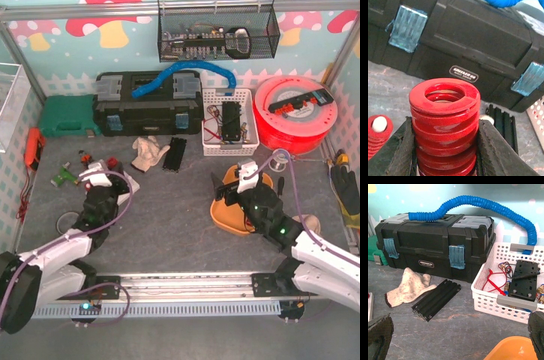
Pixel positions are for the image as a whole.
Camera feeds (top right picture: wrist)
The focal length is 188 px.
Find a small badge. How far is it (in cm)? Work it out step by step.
Pixel: (458, 72)
Opposite edges: (450, 68), (477, 80)
Apparent size = sqrt((477 - 450)^2 + (80 - 68)^2) = 30 px
Real size: about 6.3 cm
Depth = focal length * real size / apparent size = 188 * 6.3 / 30 = 39.5 cm
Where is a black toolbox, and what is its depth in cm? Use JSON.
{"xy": [494, 42], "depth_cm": 34.8}
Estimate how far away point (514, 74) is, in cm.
37.8
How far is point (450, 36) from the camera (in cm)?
34.1
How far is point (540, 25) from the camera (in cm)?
43.6
